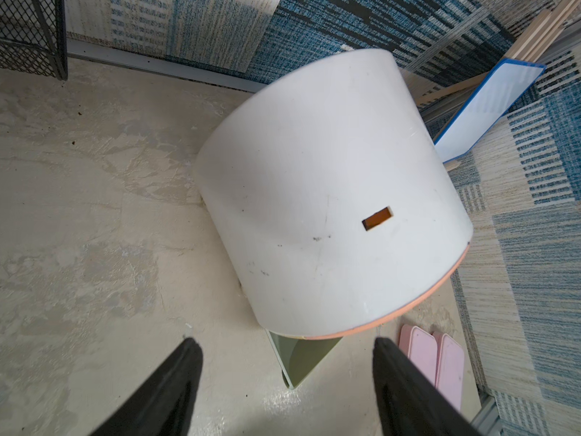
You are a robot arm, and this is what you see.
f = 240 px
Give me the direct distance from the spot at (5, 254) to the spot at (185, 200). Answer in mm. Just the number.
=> 173
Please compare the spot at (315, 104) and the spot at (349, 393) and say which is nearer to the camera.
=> spot at (315, 104)
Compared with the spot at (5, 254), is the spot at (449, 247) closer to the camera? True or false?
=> true
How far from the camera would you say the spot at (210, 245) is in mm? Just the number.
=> 336
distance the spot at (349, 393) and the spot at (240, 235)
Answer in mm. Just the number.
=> 362
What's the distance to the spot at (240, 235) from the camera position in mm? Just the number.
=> 199
